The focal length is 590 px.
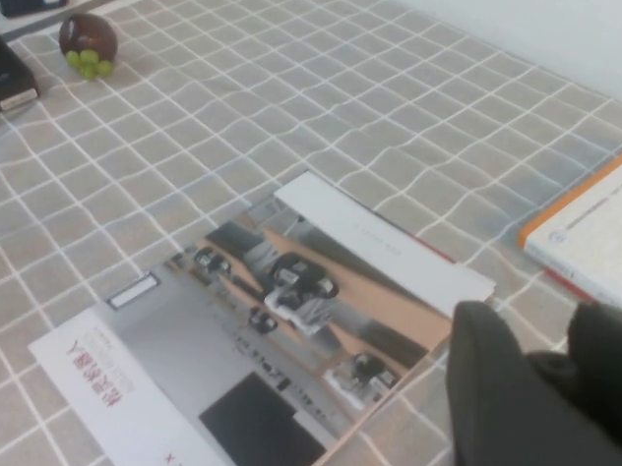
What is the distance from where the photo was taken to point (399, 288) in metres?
0.47

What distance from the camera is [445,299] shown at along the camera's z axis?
46.4cm

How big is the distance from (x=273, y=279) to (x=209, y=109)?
270 mm

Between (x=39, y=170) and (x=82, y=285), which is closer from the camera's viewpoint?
(x=82, y=285)

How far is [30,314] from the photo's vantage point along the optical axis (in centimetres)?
46.6

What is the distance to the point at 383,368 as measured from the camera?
421mm

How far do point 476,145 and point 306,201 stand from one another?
0.19m

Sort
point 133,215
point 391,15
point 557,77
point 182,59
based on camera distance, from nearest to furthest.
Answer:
1. point 133,215
2. point 557,77
3. point 182,59
4. point 391,15

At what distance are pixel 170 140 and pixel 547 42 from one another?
17.61 inches

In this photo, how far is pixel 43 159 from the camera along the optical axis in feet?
1.99

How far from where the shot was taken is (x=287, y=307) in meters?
0.46

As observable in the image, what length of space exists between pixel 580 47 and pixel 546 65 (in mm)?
47

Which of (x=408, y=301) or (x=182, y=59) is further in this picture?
(x=182, y=59)

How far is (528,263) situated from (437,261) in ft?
0.24

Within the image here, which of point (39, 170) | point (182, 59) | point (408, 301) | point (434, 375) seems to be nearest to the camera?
point (434, 375)

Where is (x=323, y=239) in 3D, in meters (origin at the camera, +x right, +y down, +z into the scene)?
(0.011, 0.006, 0.516)

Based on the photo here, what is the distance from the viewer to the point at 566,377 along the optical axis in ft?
0.33

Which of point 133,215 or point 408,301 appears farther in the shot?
point 133,215

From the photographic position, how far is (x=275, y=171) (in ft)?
1.93

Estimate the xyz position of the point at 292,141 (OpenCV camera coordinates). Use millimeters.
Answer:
(-19, -96, 622)

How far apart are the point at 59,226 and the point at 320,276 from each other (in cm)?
24.3

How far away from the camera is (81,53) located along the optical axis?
693 mm

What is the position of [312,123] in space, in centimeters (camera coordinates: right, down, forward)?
(0.2, -11.9, 64.5)
